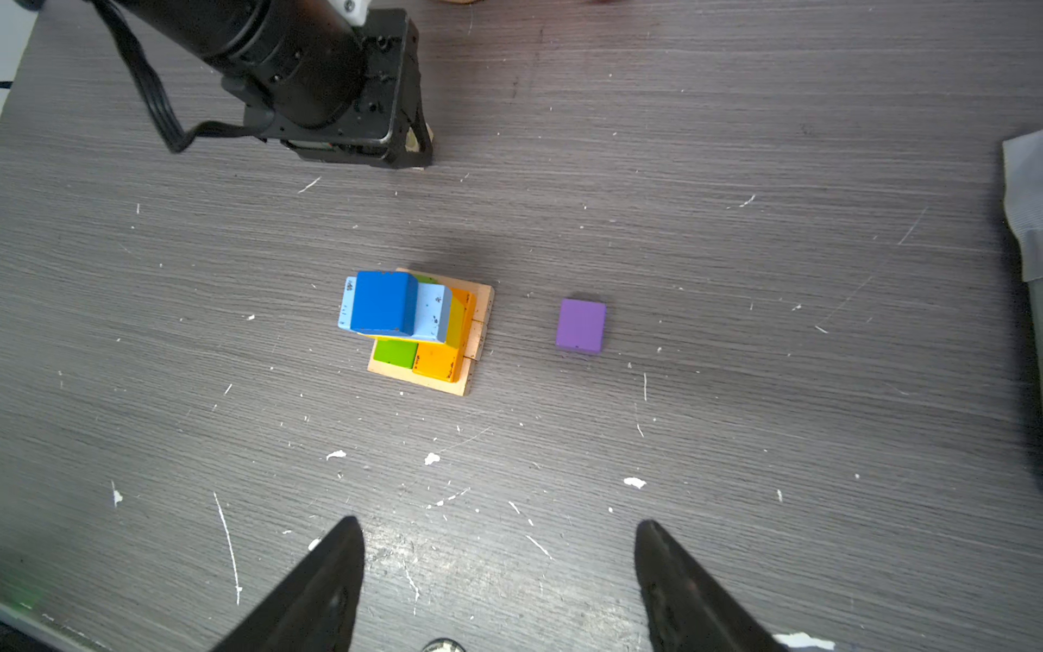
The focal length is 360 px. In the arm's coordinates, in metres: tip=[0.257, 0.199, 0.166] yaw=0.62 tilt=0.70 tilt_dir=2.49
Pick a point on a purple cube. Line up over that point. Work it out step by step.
Purple cube: pixel (581, 320)
Where the gripper would land: (553, 458)
Offset right in the image ~ 0.023 m
Offset up in the image ~ 0.083 m
Image right, in the arm's axes = (cos(yaw), sin(yaw)) = (cos(0.62), sin(0.62)) = (0.814, 0.581)
Image up, in the arm's axes = (-sin(yaw), cos(yaw)) = (-0.581, 0.814)
Move = offset right * image right + offset up * image up = 0.023 * (0.814, 0.581) + 0.083 * (-0.581, 0.814) = (-0.030, 0.081) m
Target = tip + move = (0.257, 0.199) + (-0.030, 0.081) = (0.227, 0.280) m
Length of the move = sqrt((-0.030)**2 + 0.081**2) = 0.086 m
Lined up before moving (within 0.02 m)? 0.086 >= 0.02, so no
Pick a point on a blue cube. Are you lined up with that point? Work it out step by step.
Blue cube: pixel (385, 290)
Where the gripper would land: (553, 458)
Offset right in the image ~ -0.074 m
Offset up in the image ~ 0.087 m
Image right, in the arm's axes = (cos(yaw), sin(yaw)) = (cos(0.62), sin(0.62)) = (0.814, 0.581)
Image up, in the arm's axes = (-sin(yaw), cos(yaw)) = (-0.581, 0.814)
Move = offset right * image right + offset up * image up = -0.074 * (0.814, 0.581) + 0.087 * (-0.581, 0.814) = (-0.111, 0.028) m
Target = tip + move = (0.257, 0.199) + (-0.111, 0.028) = (0.146, 0.227) m
Length of the move = sqrt((-0.111)**2 + 0.028**2) = 0.114 m
Lined up (within 0.02 m)? 0.114 >= 0.02, so no
